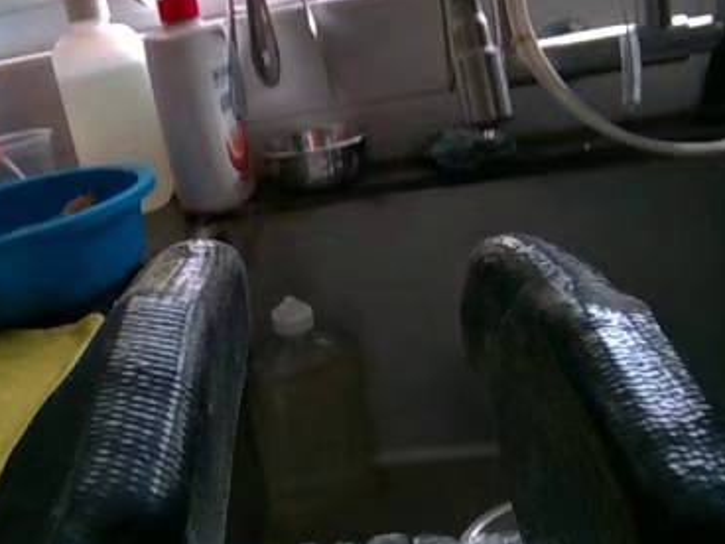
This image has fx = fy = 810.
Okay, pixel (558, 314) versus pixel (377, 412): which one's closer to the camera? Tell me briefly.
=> Pixel (558, 314) is nearer.
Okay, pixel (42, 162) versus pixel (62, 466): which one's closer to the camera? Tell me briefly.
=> Pixel (62, 466) is nearer.
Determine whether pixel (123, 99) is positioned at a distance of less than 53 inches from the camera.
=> yes
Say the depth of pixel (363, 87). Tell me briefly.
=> Roughly 23.3 inches from the viewpoint.
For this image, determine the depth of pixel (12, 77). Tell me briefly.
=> Approximately 23.0 inches.
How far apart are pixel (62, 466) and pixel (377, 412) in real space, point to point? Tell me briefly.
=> About 22.8 inches, straight-line.
